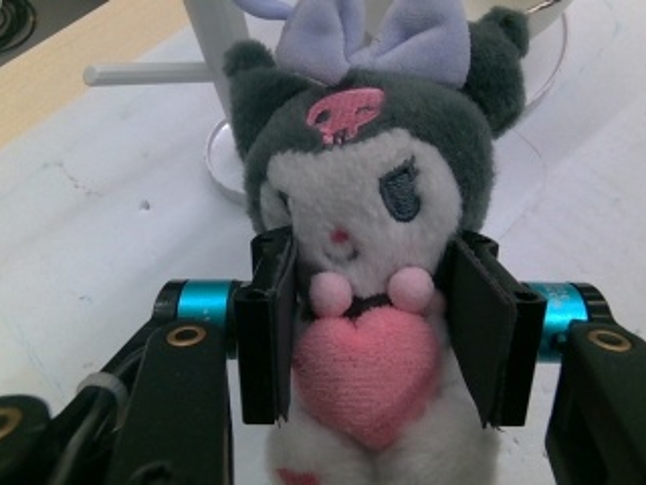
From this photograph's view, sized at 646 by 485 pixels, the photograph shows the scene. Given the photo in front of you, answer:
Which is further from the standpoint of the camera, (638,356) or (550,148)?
(550,148)

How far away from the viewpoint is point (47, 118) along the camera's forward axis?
27.0 centimetres

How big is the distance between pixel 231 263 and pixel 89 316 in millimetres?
77

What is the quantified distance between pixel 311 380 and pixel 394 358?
1.6 cm

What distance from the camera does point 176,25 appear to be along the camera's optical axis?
0.302 meters

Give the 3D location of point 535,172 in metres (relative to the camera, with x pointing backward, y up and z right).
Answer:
(-0.252, 0.040, 0.123)

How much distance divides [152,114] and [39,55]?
11.8 centimetres

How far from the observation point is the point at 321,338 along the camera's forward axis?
8.4 cm

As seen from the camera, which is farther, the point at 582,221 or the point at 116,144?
the point at 116,144

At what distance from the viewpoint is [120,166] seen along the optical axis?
257 mm

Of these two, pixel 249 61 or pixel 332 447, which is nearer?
pixel 332 447

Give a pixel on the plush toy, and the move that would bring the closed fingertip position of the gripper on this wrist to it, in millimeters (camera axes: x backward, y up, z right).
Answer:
(368, 273), offset (23, 1, -1)

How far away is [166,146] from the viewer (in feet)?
0.858

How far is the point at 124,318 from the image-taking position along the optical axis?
22.7 centimetres

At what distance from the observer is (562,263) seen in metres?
0.233

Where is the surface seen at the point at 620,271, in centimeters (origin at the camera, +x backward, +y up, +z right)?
(-23.1, -1.6, 15.9)

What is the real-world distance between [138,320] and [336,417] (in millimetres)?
176

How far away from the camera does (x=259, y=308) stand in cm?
7.3
